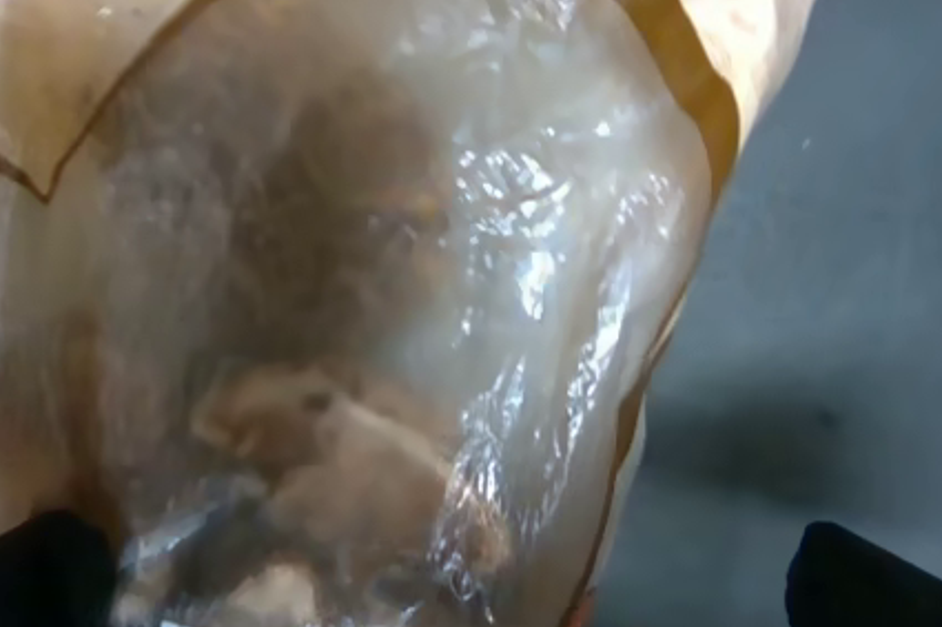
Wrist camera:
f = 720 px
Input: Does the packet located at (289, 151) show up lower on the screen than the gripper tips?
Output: No.
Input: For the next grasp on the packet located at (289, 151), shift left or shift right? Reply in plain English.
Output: Left, judging by the image.
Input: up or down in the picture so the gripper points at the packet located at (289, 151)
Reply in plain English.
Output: It's up.
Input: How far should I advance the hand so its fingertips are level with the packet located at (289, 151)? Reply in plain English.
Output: Approx. 0.025 m.
